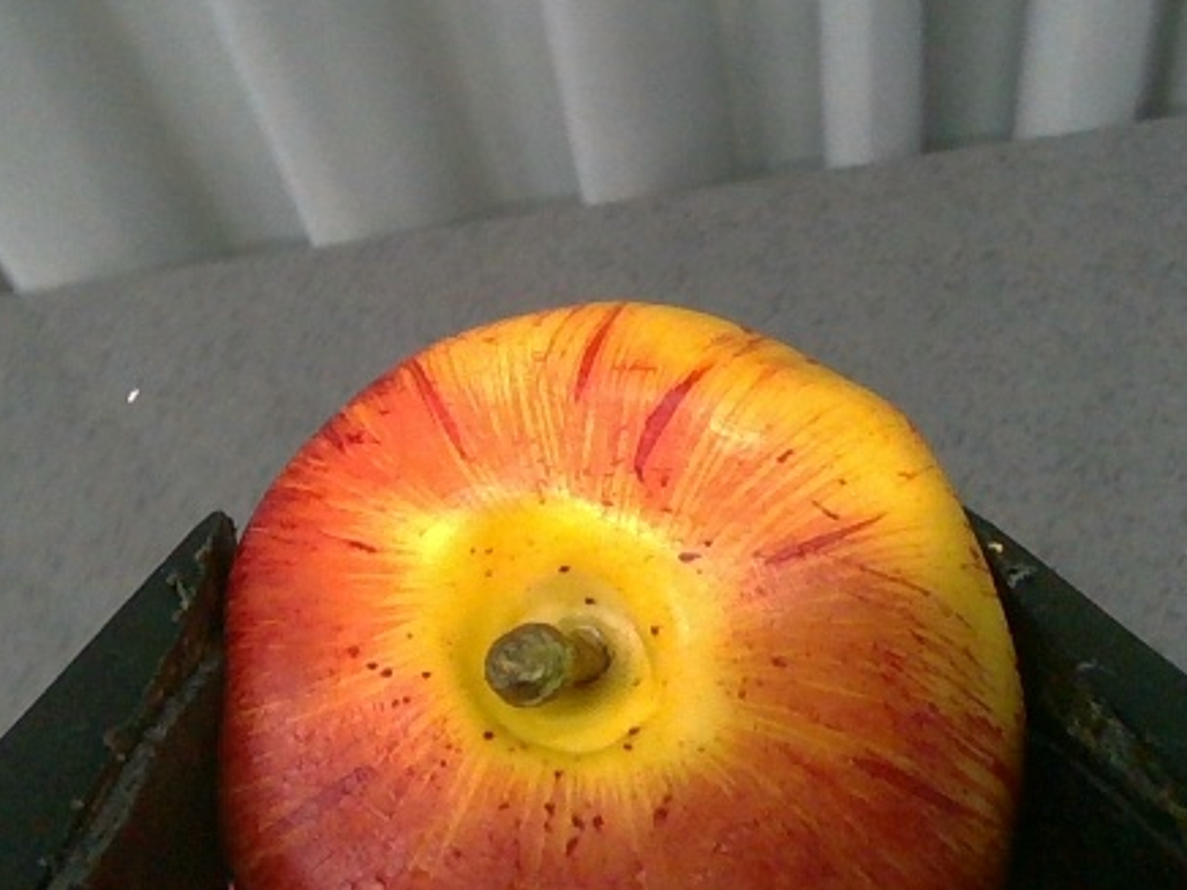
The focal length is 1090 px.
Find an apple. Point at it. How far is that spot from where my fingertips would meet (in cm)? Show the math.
Where the fingertips would meet: at (565, 527), depth ≈ 10.2 cm
Apple: at (619, 638), depth ≈ 7.7 cm
Ahead = object depth − fingertip depth = 7.7 − 10.2 = -2.5 cm
Right of the fingertips ≈ 0.2 cm
Down from the fingertips ≈ 0.3 cm
Distance = √(ahead² + right² + down²) = √((-2.5)² + 0.2² + 0.3²) = 2.5 cm
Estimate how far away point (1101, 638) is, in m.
0.077
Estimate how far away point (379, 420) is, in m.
0.089
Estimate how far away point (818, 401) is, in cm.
8.3
